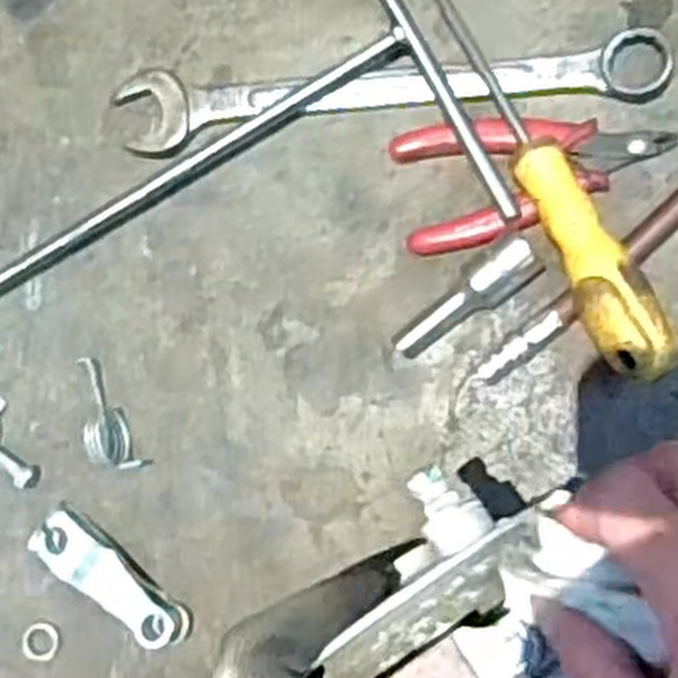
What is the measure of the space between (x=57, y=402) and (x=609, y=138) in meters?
0.296

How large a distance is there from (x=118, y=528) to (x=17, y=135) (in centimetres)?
20.6

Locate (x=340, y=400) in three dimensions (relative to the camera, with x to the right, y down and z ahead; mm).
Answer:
(1, 29, 492)

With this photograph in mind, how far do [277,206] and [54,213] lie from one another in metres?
0.117

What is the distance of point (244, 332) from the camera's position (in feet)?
1.651

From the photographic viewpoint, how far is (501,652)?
0.322 meters

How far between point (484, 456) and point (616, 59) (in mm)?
190

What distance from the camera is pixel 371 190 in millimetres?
489

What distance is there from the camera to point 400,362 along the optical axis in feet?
1.584

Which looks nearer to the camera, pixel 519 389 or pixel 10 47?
pixel 519 389

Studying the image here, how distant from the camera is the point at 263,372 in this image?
50.0cm

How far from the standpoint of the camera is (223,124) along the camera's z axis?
0.502 meters

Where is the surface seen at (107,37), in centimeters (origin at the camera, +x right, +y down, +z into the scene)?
(-11.6, -15.1, 52.3)

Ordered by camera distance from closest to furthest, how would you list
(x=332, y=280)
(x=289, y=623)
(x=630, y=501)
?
(x=630, y=501) < (x=289, y=623) < (x=332, y=280)

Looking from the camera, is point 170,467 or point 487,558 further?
point 170,467

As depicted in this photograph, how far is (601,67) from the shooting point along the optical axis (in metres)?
0.467

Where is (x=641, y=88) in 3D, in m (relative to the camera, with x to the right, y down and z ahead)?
(0.137, -0.113, 0.463)

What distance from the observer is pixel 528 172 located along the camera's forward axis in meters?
0.449

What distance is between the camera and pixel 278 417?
49.8cm

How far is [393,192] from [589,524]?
23.2 cm

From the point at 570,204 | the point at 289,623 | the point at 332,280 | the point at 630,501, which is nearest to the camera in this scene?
the point at 630,501

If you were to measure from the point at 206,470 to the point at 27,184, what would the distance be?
17.3 centimetres
